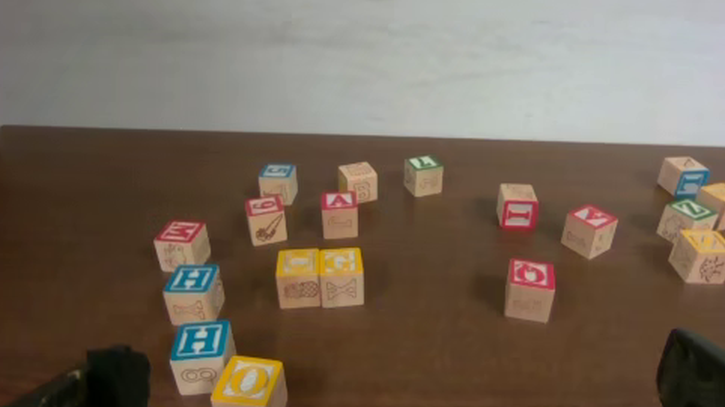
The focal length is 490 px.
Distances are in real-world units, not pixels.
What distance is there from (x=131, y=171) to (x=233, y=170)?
0.388 feet

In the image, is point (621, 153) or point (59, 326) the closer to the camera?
point (59, 326)

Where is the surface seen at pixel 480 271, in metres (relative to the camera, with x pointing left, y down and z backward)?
(-0.097, 0.055, -0.396)

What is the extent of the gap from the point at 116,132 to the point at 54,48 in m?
0.127

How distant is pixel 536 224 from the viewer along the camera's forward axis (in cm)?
45.5

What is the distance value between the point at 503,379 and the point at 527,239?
0.167 m

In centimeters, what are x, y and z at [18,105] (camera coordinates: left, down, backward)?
(47.6, -13.6, -69.6)

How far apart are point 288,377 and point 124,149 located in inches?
17.72

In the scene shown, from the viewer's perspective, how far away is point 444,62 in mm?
591

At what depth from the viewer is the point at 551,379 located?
0.299m

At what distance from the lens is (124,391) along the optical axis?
0.092 metres

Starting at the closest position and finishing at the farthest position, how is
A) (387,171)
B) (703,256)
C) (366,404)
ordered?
(366,404), (703,256), (387,171)

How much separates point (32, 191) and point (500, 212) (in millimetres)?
487

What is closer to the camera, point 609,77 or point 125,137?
point 609,77

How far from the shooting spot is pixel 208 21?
60.2 centimetres

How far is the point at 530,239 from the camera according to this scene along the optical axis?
43.5cm

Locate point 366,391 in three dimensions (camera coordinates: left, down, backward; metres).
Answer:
(-0.003, 0.113, -0.294)

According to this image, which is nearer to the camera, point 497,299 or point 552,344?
point 552,344

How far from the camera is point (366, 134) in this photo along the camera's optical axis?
0.654 metres

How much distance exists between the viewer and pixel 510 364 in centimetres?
31.0

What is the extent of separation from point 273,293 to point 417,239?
13.8cm

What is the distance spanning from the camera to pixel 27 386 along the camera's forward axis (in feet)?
1.010

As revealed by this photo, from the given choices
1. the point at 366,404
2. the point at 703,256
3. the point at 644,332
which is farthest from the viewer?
the point at 703,256
